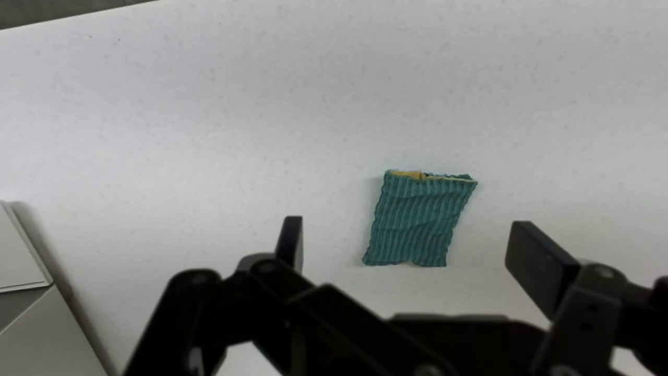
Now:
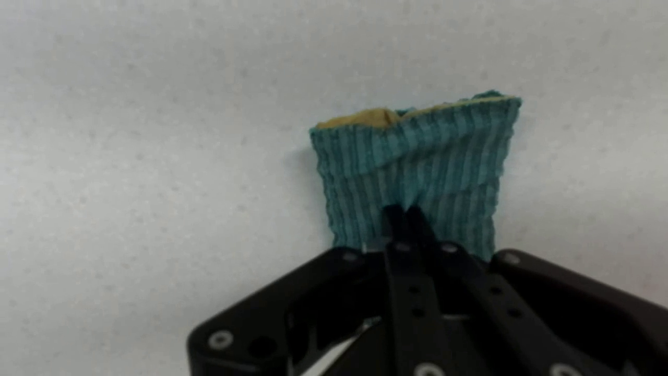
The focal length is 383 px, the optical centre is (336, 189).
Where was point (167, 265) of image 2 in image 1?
hidden
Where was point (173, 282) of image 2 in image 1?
hidden
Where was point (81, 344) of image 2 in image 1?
[230, 261]
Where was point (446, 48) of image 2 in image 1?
[442, 141]
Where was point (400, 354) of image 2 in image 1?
on the gripper
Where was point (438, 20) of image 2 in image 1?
[440, 128]
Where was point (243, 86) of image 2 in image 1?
[343, 146]
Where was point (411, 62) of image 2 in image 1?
[425, 145]
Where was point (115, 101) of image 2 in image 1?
[280, 145]
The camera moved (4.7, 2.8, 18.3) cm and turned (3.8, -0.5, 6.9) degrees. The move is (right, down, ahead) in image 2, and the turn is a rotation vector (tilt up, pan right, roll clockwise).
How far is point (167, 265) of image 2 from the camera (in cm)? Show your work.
Same point in image 1: hidden, so can't triangulate
Depth by eye ≈ 19.7 cm
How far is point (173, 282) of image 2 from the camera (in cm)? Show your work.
Same point in image 1: hidden, so can't triangulate
Depth by eye ≈ 20.1 cm
